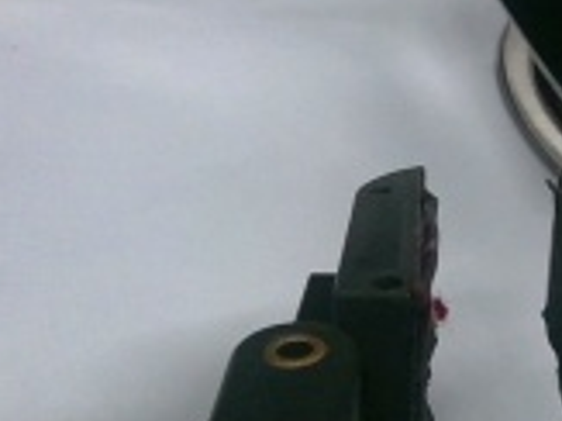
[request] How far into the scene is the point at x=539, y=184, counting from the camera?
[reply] approx. 17.4 centimeters
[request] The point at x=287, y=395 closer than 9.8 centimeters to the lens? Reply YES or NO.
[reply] YES
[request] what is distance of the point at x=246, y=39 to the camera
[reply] approx. 20.9 centimeters
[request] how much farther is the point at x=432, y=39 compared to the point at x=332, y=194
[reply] approx. 4.5 centimeters
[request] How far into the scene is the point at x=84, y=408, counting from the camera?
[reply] approx. 13.3 centimeters
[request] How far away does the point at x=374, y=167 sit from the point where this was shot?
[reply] approx. 17.6 centimeters
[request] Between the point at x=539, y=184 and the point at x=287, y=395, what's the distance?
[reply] approx. 12.5 centimeters
